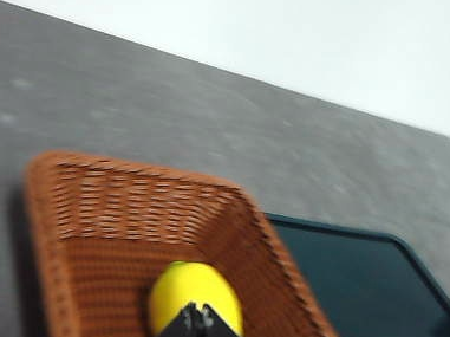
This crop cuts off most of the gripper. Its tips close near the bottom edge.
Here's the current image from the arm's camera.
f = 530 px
For alignment with the basket near (148, 261), what lateral step should the arm take? Measure in centimetres. Digits only. Positive means right. Answer: -3.9
Moving forward 18 centimeters along where it's aimed, does the hand stay short of the basket near (148, 261)? Answer: Yes
